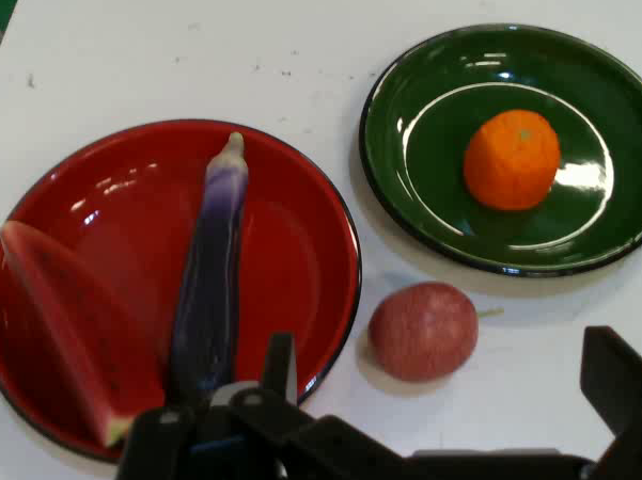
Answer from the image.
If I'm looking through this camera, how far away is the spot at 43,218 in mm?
453 millimetres.
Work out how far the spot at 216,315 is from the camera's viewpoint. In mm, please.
402 millimetres.
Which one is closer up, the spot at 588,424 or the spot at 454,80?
The spot at 588,424.
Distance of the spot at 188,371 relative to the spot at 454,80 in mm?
306 millimetres.
